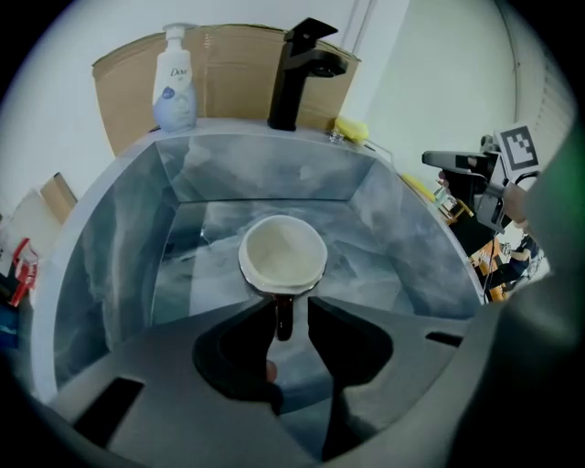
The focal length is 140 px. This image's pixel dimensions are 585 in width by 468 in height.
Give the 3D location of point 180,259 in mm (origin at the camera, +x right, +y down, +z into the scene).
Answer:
(-165, 40, 170)

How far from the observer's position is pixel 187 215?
22.0cm

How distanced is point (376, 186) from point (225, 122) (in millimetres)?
330

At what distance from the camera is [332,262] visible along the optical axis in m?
0.222

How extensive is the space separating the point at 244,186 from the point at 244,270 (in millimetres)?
177

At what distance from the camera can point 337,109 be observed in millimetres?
263

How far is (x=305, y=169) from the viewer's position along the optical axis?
0.245 metres

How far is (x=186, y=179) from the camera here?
19.6 cm

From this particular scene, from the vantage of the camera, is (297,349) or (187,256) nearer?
(297,349)

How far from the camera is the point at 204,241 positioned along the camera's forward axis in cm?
19.7

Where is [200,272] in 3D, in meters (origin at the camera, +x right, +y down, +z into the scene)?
(-0.127, 0.056, 0.167)

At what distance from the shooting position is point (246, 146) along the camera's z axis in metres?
0.185

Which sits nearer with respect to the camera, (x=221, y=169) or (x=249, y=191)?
(x=221, y=169)

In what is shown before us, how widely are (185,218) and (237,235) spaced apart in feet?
0.355

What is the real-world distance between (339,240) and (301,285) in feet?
0.525

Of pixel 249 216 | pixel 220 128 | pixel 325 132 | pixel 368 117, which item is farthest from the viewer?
pixel 368 117

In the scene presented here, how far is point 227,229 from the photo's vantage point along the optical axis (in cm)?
22.1

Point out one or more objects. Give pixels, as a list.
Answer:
- sink (120, 273)
